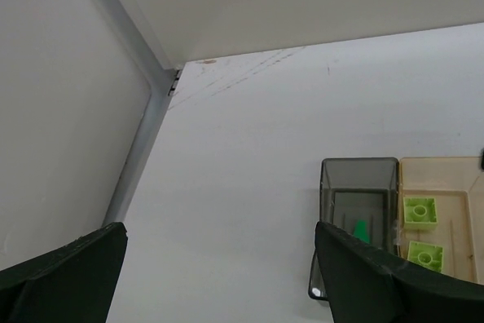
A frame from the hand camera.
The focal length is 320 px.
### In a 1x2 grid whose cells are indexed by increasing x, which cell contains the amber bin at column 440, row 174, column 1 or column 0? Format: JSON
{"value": "column 1"}

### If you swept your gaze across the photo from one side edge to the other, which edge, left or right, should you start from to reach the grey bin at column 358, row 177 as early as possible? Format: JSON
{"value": "right"}

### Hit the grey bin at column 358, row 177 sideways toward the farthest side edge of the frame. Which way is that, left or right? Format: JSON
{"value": "left"}

